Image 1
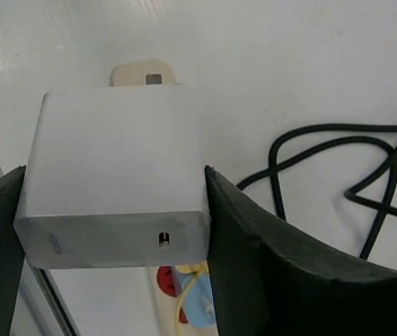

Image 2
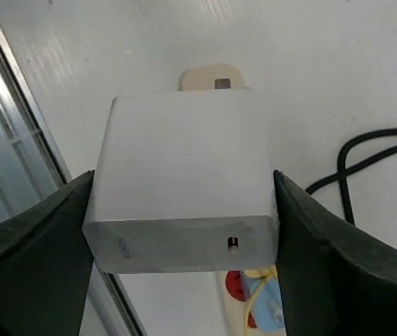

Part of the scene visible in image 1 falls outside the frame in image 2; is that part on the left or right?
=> right
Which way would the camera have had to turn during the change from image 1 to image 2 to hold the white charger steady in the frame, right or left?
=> right
